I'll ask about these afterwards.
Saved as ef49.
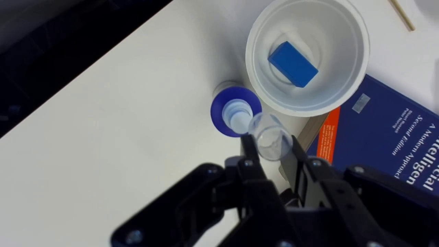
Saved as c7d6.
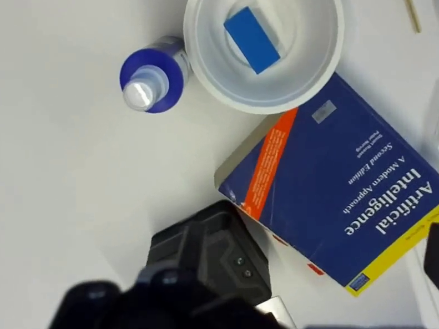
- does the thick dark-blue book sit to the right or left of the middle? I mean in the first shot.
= right
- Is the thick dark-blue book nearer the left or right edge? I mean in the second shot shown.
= right
